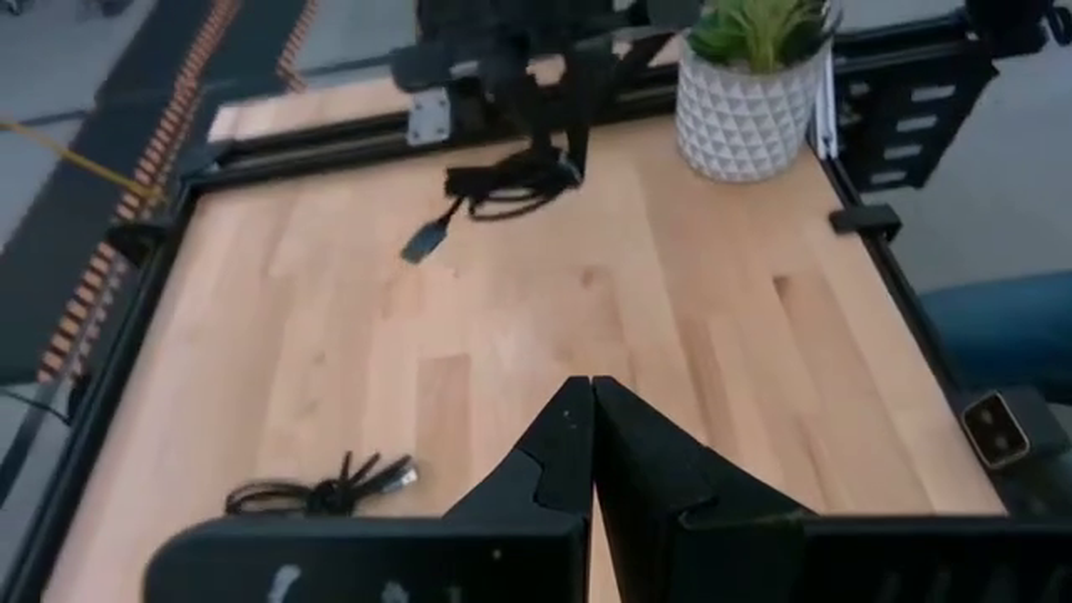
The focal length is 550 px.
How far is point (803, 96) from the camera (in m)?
0.499
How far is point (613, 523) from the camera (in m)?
0.087
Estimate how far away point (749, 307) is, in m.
0.492
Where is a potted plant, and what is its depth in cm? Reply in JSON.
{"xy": [757, 42], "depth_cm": 47.1}
